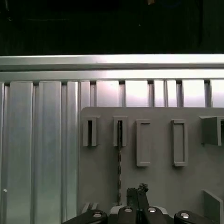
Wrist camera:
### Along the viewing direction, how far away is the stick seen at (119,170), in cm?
23.1 centimeters

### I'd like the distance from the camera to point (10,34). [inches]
42.2 inches

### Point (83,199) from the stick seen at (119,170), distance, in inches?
2.4 inches

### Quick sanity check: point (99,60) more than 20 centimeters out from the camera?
Yes

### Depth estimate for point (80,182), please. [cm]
24.0 centimeters

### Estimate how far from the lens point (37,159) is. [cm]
24.7 centimeters

